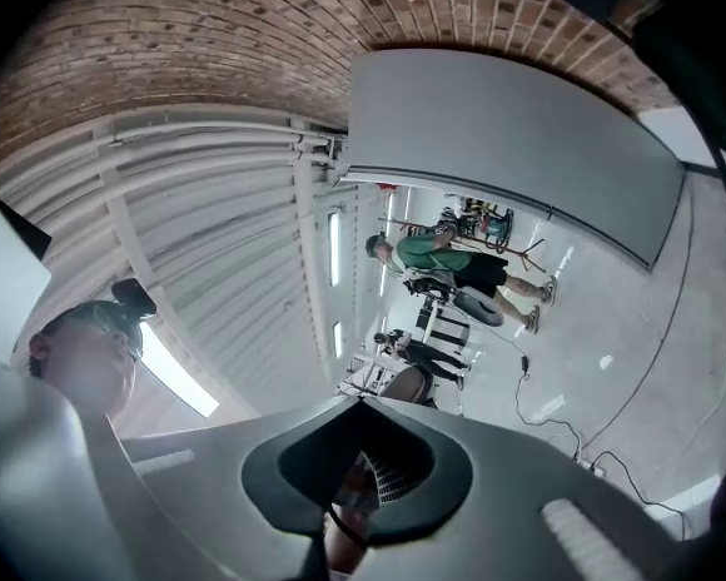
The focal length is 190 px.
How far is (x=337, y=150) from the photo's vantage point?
2184 mm

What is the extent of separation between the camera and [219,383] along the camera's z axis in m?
1.549

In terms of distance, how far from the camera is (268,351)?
97.57 inches

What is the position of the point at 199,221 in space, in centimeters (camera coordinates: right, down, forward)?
(-139.1, -61.5, 128.5)

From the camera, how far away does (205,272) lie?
1462mm

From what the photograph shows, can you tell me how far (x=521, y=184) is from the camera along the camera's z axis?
49.6 centimetres

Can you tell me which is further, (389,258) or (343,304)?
(343,304)

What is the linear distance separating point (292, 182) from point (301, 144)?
59.8 cm

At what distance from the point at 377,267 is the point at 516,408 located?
3831 mm

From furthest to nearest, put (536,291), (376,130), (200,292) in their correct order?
(200,292) > (536,291) > (376,130)

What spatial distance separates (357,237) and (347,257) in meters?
0.510

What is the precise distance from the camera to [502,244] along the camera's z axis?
244.6 cm

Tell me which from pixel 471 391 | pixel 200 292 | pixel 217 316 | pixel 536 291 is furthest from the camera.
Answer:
pixel 471 391

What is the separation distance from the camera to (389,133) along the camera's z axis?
0.597m

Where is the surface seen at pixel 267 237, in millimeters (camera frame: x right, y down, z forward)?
(-1121, -635, 2061)

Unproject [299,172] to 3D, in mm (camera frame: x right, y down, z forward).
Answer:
(-768, -1457, 2071)

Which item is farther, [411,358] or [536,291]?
[411,358]

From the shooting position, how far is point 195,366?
137.5 centimetres

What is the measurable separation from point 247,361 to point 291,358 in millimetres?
967

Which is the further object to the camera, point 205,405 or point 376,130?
point 205,405

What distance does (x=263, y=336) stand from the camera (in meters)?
2.351

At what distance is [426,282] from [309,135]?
184.6 centimetres

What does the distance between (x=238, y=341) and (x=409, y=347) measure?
7.961 feet
